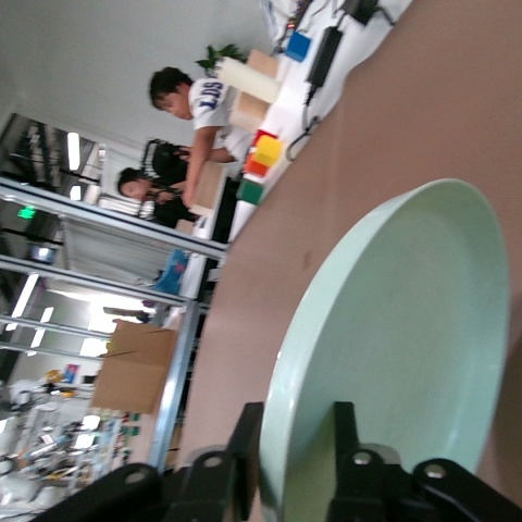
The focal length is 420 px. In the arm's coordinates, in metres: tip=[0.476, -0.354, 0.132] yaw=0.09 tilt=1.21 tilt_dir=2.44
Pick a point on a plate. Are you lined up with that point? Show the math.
Plate: pixel (398, 332)
Going straight down, the gripper lands at: (384, 436)
Gap right in the image: about 0.022 m
Gap up in the image: about 0.038 m
Image right, in the arm's axes = (cos(yaw), sin(yaw)) = (cos(0.09), sin(0.09)) = (0.996, 0.090)
Image up, in the arm's axes = (-sin(yaw), cos(yaw)) = (-0.090, 0.996)
Move = gap right * image right + gap up * image up = 0.022 * (0.996, 0.090) + 0.038 * (-0.090, 0.996) = (0.018, 0.040) m
New position = tip + move = (0.476, -0.354) + (0.018, 0.040) = (0.494, -0.314) m
Distance to move = sqrt(0.018^2 + 0.040^2) = 0.044 m
Lined up (within 0.02 m)? 0.044 >= 0.02, so no
